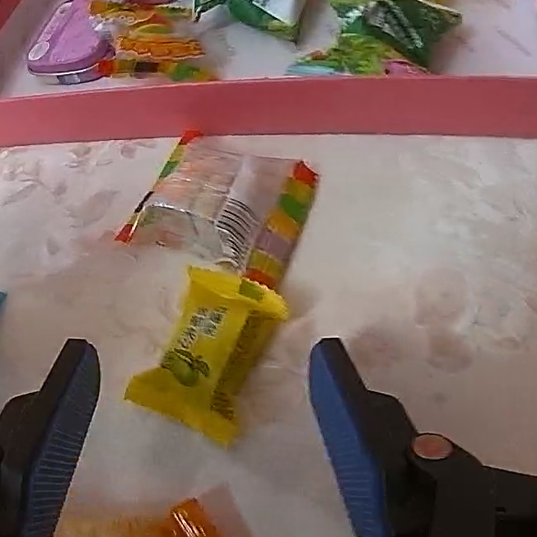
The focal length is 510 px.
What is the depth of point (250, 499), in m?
0.120
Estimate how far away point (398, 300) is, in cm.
14.1
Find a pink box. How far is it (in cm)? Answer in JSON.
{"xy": [527, 36], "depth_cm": 18.3}
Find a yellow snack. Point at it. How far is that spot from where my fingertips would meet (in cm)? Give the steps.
Where the fingertips would meet: at (210, 357), depth ≈ 12.9 cm
Yellow snack: at (230, 315), depth ≈ 13.4 cm
Forward = object depth - fingertip depth = 13.4 - 12.9 = 0.5 cm
Right of the fingertips ≈ 0.5 cm
Down from the fingertips ≈ -1.0 cm
Distance = sqrt(forward^2 + right^2 + down^2) = sqrt(0.5^2 + 0.5^2 + (-1.0)^2) = 1.2 cm
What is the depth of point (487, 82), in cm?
14.1
